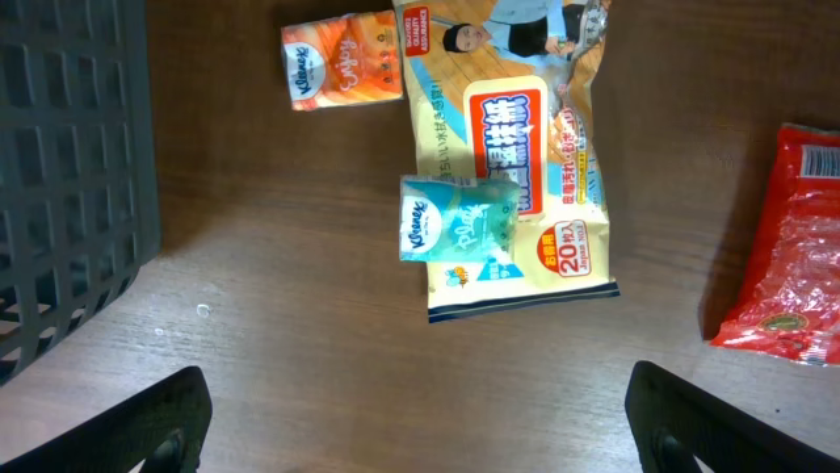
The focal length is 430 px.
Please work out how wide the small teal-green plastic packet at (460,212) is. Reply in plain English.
Close to 7.2 centimeters.
